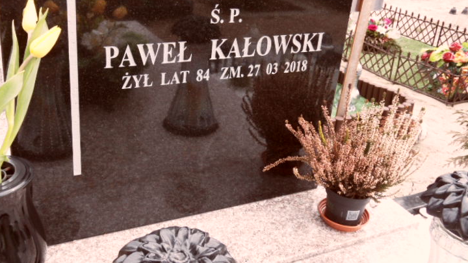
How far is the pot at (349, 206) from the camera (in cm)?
120.7
